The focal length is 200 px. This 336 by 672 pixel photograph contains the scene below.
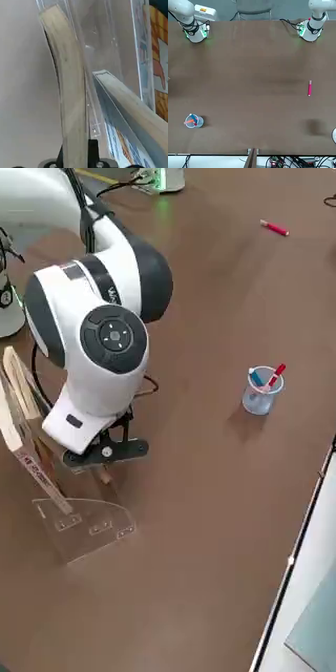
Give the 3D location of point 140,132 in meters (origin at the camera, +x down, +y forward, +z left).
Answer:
(0.041, 0.166, -0.048)

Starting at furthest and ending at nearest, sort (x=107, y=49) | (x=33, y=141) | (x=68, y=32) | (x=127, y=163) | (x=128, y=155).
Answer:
(x=33, y=141) → (x=107, y=49) → (x=127, y=163) → (x=128, y=155) → (x=68, y=32)

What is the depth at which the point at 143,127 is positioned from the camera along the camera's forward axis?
0.166 m

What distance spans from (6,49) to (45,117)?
160mm

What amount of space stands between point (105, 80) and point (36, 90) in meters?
0.185

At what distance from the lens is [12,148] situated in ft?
1.519

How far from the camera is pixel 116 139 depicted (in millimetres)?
295

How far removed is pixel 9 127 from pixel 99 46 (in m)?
0.261

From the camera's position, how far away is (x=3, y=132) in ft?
1.440

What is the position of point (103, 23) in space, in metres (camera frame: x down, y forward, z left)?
(-0.104, 0.335, -0.033)

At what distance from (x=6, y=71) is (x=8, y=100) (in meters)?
0.064

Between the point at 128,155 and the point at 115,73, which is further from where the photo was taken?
the point at 115,73

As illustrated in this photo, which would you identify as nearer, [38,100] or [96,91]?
[96,91]

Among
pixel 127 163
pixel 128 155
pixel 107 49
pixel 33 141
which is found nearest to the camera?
pixel 128 155

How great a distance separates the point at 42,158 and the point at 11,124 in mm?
121

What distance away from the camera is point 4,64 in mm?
363

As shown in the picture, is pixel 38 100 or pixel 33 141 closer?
pixel 38 100

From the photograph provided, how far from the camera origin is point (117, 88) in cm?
23.0

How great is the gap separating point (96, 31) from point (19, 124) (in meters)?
0.255

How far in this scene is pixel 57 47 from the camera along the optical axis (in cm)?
11.0

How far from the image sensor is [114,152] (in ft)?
1.115

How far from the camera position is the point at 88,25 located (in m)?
0.335

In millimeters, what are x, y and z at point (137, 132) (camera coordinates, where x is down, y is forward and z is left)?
(42, 169, -46)
